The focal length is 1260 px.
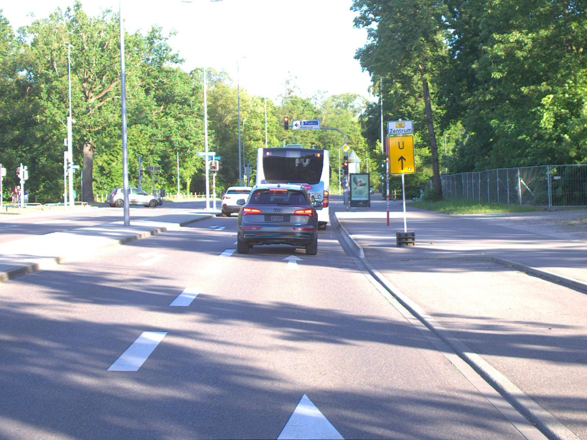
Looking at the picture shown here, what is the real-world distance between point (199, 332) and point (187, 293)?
481 centimetres

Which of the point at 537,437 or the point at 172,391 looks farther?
the point at 172,391

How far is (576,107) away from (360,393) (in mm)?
50215

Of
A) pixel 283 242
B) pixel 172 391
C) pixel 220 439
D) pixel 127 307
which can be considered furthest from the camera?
pixel 283 242

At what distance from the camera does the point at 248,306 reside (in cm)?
1685

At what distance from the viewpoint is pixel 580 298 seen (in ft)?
54.5

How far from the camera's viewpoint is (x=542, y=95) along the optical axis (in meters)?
62.4

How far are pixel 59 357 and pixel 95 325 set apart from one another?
2.69 metres

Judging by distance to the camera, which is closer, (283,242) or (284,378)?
(284,378)

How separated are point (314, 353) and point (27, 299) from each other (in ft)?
21.3

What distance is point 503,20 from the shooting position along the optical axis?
230ft

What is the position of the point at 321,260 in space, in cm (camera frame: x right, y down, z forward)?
(62, 90, 2796)

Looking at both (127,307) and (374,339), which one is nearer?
(374,339)

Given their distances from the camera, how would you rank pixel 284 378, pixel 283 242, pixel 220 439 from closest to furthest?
pixel 220 439 → pixel 284 378 → pixel 283 242

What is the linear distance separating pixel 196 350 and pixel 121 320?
2.70 meters

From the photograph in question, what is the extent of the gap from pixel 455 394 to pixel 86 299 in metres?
8.57

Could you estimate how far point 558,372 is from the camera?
1056 centimetres

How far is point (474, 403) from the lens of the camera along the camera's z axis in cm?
941

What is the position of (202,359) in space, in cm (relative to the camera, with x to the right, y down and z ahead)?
(-84, 128, 1158)

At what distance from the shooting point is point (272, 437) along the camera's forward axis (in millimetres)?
7922

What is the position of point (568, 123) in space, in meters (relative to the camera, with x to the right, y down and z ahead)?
(13.07, -4.55, 59.86)

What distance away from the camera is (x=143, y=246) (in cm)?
3153

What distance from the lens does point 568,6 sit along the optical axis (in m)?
60.0
